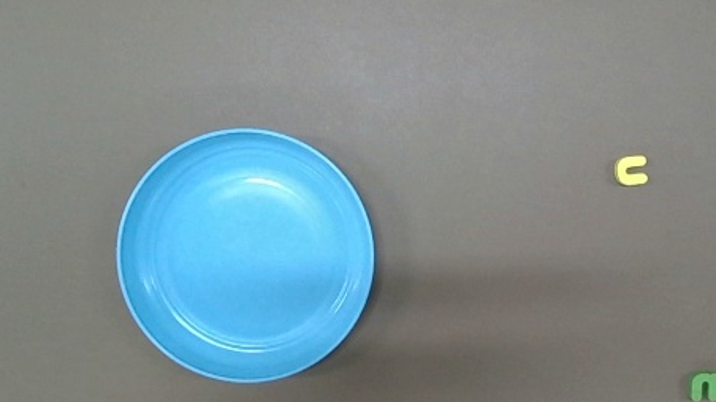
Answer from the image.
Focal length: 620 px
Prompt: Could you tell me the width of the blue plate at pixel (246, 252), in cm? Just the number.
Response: 19.7

